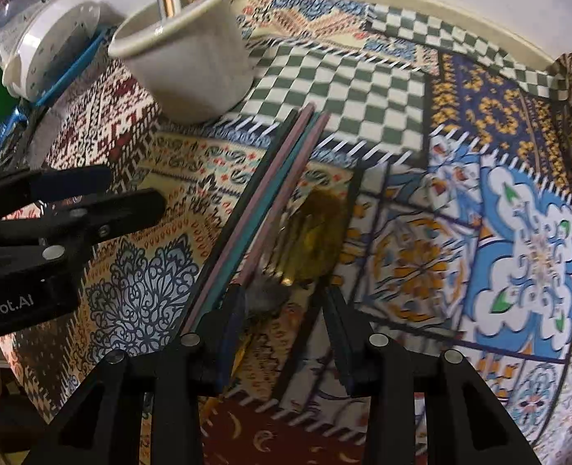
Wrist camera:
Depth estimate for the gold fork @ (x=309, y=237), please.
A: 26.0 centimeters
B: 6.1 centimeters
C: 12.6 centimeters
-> C: 12.6 centimeters
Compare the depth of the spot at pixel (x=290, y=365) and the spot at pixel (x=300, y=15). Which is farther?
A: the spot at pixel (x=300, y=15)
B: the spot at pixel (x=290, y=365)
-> A: the spot at pixel (x=300, y=15)
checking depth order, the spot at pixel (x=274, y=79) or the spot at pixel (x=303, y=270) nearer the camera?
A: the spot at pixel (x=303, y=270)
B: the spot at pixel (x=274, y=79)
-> A: the spot at pixel (x=303, y=270)
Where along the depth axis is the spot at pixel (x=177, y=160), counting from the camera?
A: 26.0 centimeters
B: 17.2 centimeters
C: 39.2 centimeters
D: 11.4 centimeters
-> B: 17.2 centimeters
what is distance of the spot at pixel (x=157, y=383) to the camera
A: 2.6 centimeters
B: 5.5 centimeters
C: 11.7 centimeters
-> B: 5.5 centimeters
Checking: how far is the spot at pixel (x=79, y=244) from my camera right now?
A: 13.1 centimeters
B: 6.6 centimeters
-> B: 6.6 centimeters
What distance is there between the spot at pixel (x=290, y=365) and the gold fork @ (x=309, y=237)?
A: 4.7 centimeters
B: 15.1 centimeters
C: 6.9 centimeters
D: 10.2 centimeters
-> C: 6.9 centimeters
